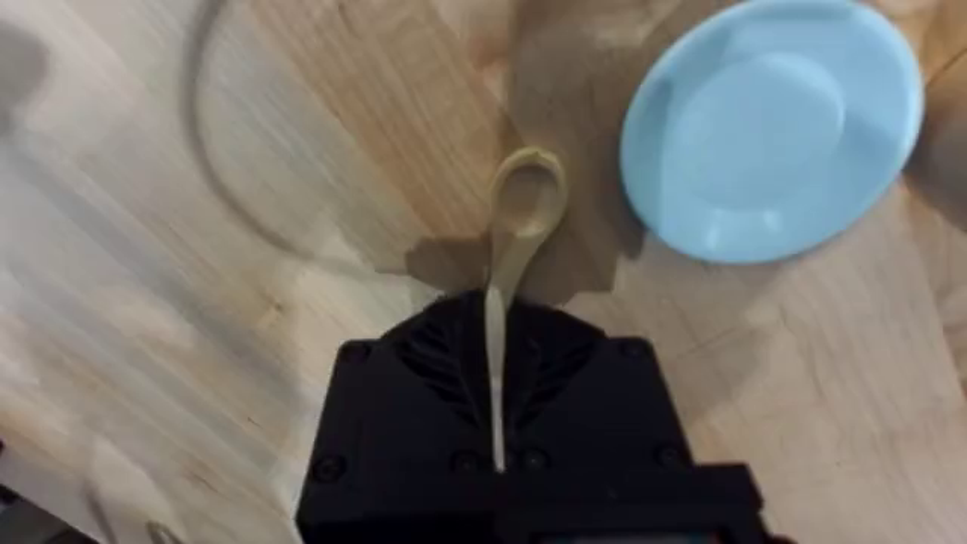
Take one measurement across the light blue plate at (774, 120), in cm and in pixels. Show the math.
Actual span ≈ 7.9 cm
Edge pixels: (623, 131), (917, 131)
Span in the image = 917 − 623 = 294 px
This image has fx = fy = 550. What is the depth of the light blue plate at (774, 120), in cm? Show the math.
Depth = focal length × actual span / span in the image = 550 × 7.9 / 294 = 14.8 cm
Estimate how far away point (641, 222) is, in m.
0.18
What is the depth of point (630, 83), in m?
0.16
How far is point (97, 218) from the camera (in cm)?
20.3
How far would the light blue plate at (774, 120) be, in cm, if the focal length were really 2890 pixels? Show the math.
Depth = focal length × actual span / span in the image = 2890 × 7.9 / 294 = 77.7 cm
